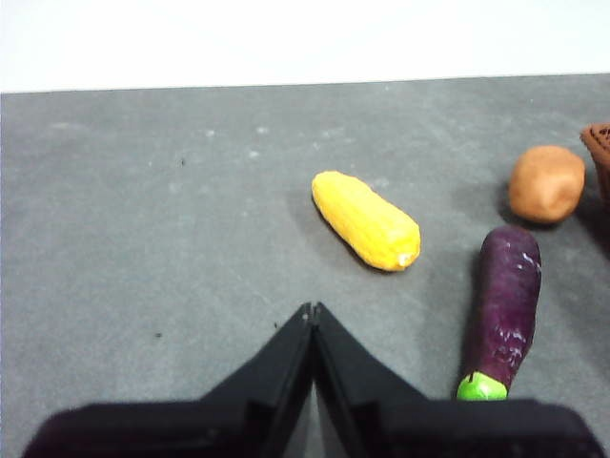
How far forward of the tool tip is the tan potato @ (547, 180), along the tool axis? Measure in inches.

8.7 inches

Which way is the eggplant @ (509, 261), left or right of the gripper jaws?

right

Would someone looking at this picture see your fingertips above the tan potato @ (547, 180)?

no

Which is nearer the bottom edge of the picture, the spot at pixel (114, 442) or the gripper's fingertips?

the spot at pixel (114, 442)

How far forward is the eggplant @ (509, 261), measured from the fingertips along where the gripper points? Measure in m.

0.134 meters

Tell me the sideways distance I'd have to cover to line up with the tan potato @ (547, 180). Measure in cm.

right by 18.6 centimeters

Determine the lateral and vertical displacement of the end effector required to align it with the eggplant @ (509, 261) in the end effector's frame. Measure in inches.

right by 4.9 inches and down by 1.7 inches

